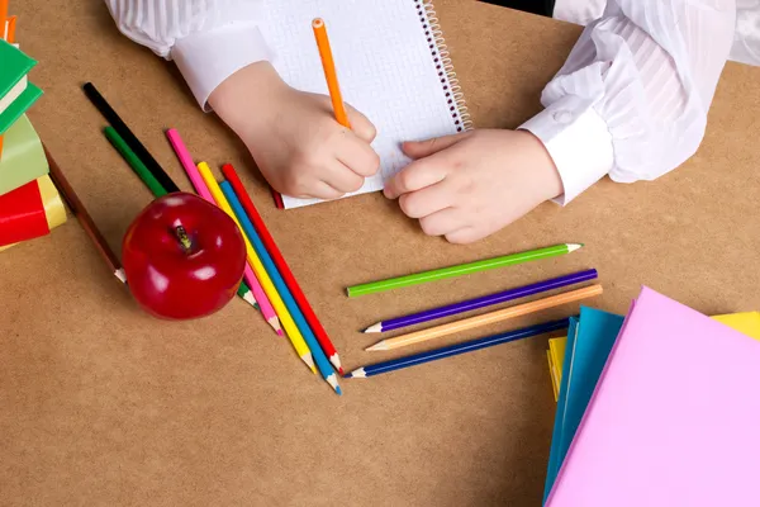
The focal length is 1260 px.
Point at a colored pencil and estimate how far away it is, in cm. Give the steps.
Location: (461, 269)
Opposite edges: (347, 292), (580, 246)
Span in the image = √((580 - 347)² + (292 - 246)²) = 237 px
Real span ≈ 17.3 cm
Distance from the camera = focal length · real span / span in the image = 1260 · 17.3 / 237 = 92.0 cm
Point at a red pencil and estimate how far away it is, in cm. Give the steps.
Location: (283, 265)
Opposite edges: (224, 164), (341, 374)
Span in the image = √((341 - 224)² + (374 - 164)²) = 240 px
Real span ≈ 17.3 cm
Distance from the camera = focal length · real span / span in the image = 1260 · 17.3 / 240 = 90.8 cm
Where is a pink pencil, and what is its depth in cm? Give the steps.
Location: (207, 197)
Opposite edges: (171, 128), (280, 333)
Span in the image = √((280 - 171)² + (333 - 128)²) = 232 px
Real span ≈ 16.9 cm
Distance from the camera = focal length · real span / span in the image = 1260 · 16.9 / 232 = 91.8 cm
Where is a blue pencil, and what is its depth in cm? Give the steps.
Location: (455, 349)
Opposite edges: (343, 377), (569, 321)
Span in the image = √((569 - 343)² + (377 - 321)²) = 233 px
Real span ≈ 16.3 cm
Distance from the camera = focal length · real span / span in the image = 1260 · 16.3 / 233 = 88.1 cm
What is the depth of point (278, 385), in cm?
86.9
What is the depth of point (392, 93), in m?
0.983
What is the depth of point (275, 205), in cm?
93.3
